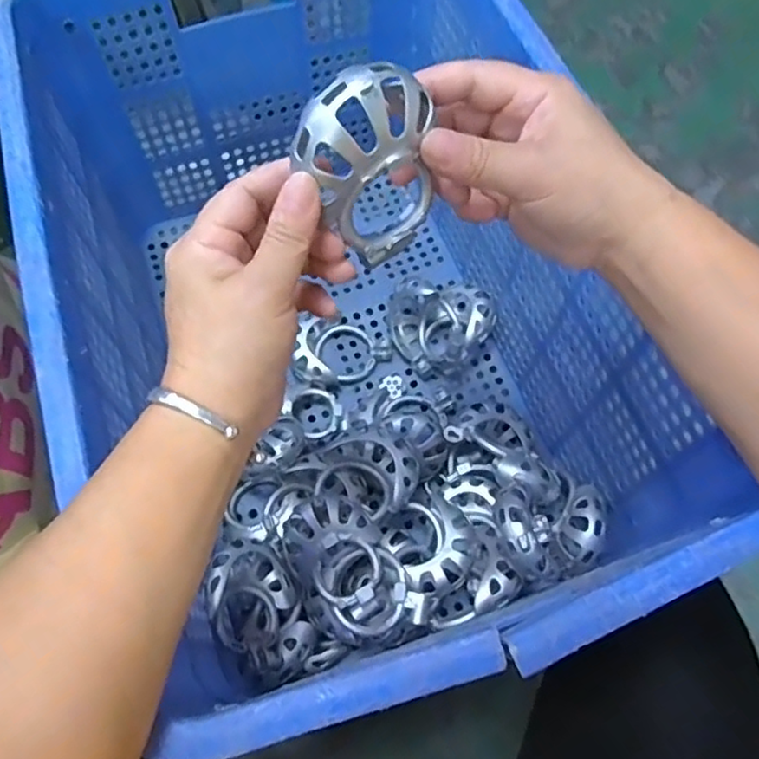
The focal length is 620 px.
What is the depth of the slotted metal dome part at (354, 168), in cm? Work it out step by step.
Endpoints: (367, 64), (367, 269)
Actual size ≈ 9.2 cm
Size in the image = 269 - 64 = 205 px
Distance = focal length · actual size / size in the image = 620 · 9.2 / 205 = 27.8 cm
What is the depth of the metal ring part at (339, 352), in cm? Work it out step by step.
Endpoints: (293, 352), (393, 352)
Actual size ≈ 10.0 cm
Size in the image = 393 - 293 = 100 px
Distance = focal length · actual size / size in the image = 620 · 10.0 / 100 = 62.0 cm
